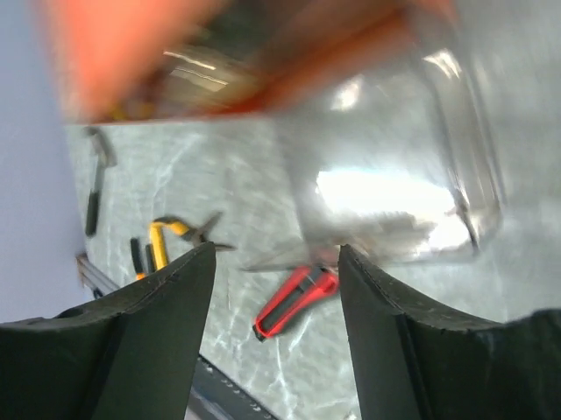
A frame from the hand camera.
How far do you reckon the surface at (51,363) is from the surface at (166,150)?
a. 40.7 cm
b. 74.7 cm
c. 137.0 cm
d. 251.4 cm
a. 40.7 cm
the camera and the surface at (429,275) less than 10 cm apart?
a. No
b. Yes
a. No
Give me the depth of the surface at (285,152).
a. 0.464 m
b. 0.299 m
b. 0.299 m
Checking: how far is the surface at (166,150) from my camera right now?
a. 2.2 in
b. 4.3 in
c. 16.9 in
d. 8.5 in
c. 16.9 in
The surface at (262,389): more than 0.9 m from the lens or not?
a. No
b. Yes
a. No
